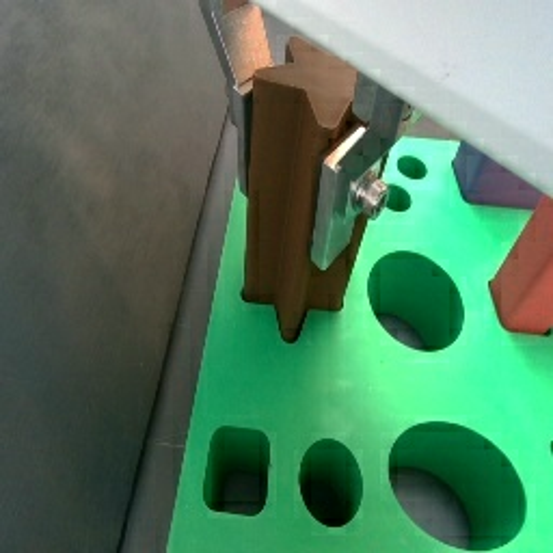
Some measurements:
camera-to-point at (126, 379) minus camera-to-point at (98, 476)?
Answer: around 26 millimeters
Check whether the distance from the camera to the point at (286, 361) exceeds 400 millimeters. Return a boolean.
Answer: false
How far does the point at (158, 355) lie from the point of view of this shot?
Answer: around 215 millimeters
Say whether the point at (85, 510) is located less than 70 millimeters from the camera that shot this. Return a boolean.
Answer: false
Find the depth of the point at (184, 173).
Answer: around 279 millimeters
